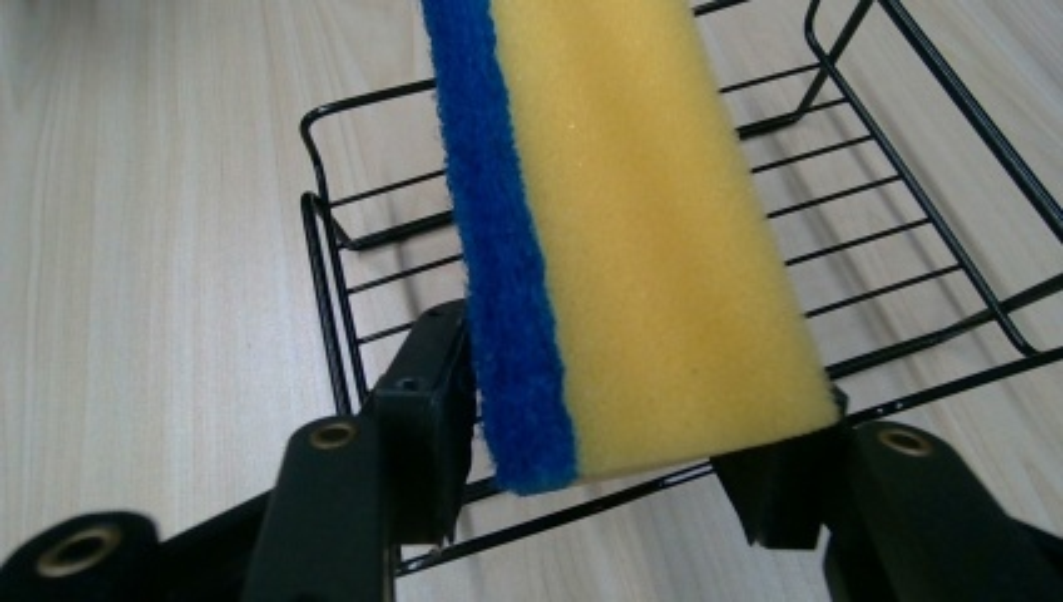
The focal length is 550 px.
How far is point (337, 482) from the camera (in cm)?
6.1
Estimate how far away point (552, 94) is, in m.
0.064
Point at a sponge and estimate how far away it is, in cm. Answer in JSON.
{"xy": [648, 367], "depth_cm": 5.4}
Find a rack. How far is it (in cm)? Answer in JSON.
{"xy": [382, 244], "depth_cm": 22.2}
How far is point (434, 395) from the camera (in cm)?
7.4
